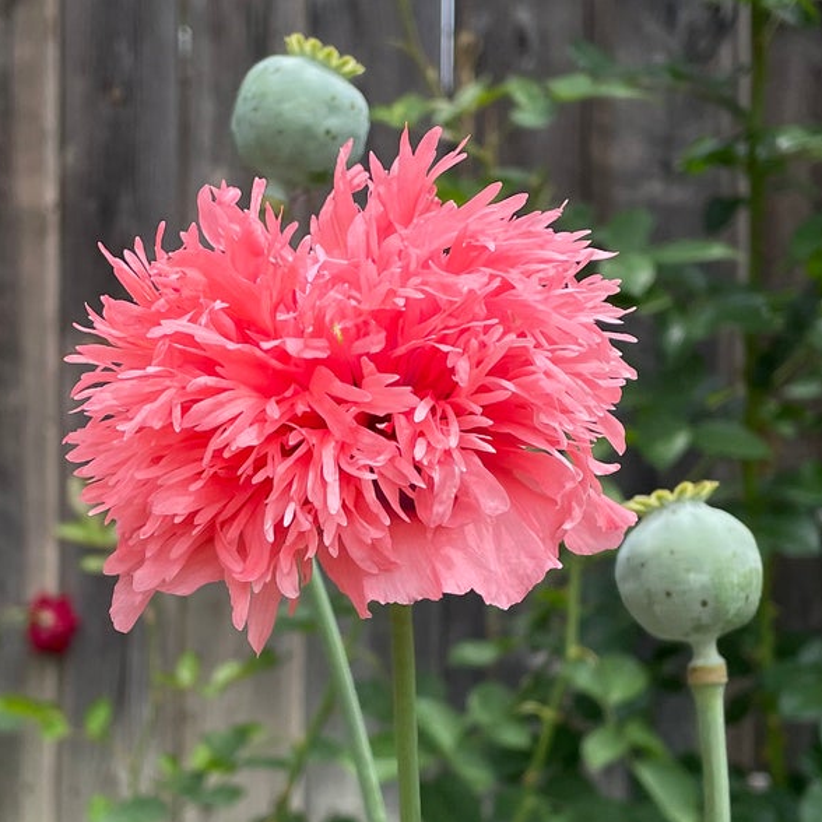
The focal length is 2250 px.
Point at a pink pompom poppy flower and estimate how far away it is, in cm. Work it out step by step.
Location: (355, 397)
Opposite edges: (70, 446), (619, 354)
Span in pixels = √((619 - 70)² + (446 - 354)²) = 557 px
Physical span ≈ 10.0 cm
Depth = focal length · physical span / span in pixels = 2250 · 10.0 / 557 = 40.4 cm
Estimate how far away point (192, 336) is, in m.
0.403
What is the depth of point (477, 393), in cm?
40.2
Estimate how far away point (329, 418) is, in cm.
39.5
